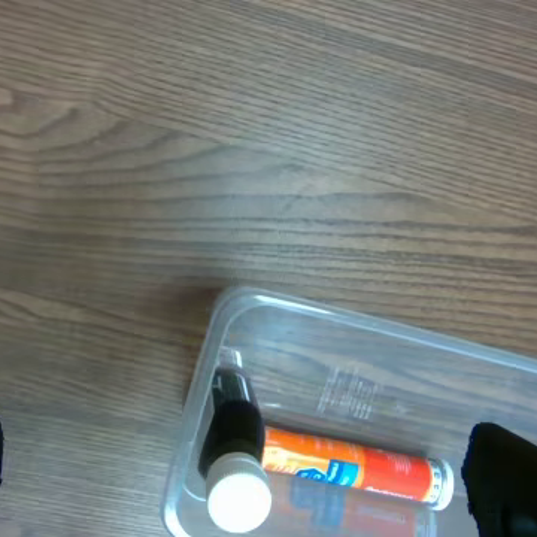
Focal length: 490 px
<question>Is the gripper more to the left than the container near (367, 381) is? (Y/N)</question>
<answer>Y.</answer>
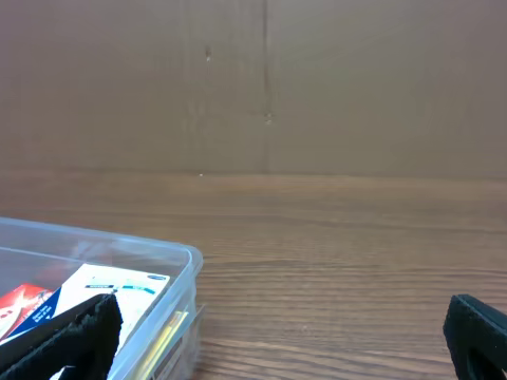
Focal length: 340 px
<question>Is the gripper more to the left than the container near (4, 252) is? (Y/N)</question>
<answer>N.</answer>
